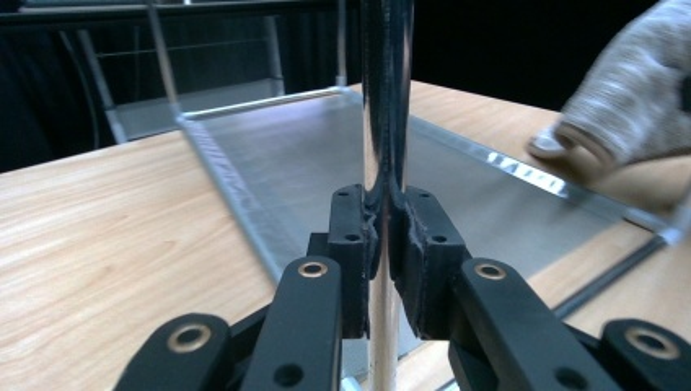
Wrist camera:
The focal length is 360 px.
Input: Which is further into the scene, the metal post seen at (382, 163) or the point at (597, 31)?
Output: the point at (597, 31)
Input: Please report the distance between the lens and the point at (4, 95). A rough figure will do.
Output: approx. 44 in
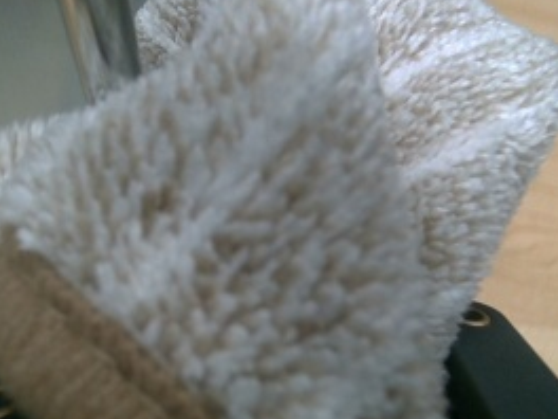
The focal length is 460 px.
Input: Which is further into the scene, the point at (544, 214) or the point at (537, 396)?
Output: the point at (544, 214)
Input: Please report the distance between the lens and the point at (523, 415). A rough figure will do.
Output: approx. 2 in
